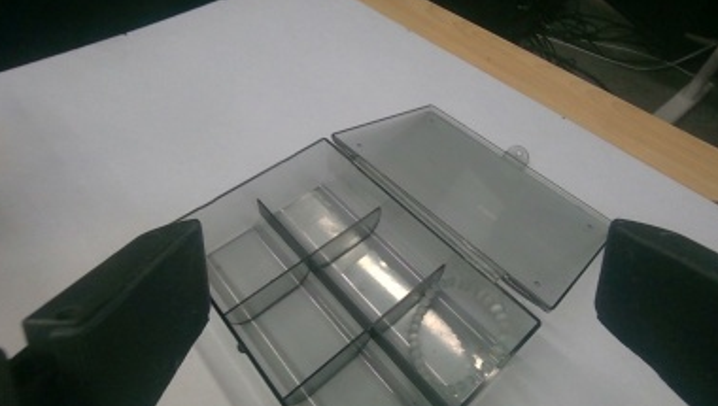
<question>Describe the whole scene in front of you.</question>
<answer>A clear, smoky-grey organiser box lies open on a white surface, with a loop of pale beads in one of its compartments. My two dark gripper fingers reach in from the left and right. Beyond the white surface there is a strip of light wood, with some cables in the dark background.</answer>
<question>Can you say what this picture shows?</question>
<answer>It shows an open, see-through grey plastic box with dividers on a white surface, with a dark gripper finger on either side.</answer>
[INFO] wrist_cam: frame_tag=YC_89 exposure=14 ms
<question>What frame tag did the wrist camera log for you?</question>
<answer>YC_89</answer>
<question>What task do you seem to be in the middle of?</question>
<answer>I seem to be putting a beaded bracelet into a compartment box or taking it out.</answer>
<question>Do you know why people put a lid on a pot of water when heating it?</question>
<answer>A lid keeps the heat in, so the water boils sooner.</answer>
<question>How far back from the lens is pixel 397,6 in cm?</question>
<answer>54.4</answer>
